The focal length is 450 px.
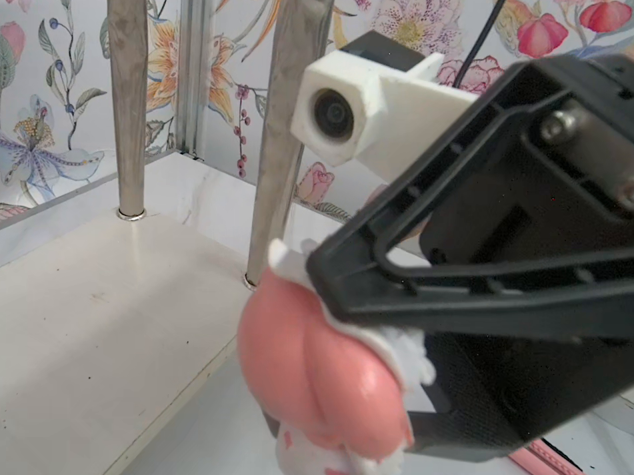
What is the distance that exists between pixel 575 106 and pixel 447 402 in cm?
9.0

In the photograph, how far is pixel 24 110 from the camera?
513 mm

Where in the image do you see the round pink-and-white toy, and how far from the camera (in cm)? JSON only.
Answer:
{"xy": [313, 376], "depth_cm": 9.4}

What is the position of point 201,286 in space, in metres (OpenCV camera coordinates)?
(-0.101, 0.039, 0.373)

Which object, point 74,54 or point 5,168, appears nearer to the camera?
point 5,168

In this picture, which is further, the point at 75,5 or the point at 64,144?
the point at 64,144

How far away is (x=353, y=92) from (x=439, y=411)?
4.20 inches

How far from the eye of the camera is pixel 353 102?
0.17 m

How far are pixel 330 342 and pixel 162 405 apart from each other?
0.22 meters

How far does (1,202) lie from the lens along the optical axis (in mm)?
517

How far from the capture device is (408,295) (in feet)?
0.31

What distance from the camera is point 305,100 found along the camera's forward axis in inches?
7.37

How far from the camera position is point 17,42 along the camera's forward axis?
0.48 m

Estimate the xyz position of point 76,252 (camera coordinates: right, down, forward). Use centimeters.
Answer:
(-21.8, 1.2, 37.0)

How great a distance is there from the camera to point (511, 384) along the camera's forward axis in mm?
159

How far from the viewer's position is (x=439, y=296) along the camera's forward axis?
9.5 cm

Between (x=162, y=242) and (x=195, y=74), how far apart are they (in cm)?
41.6

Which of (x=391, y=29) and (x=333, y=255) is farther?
(x=391, y=29)
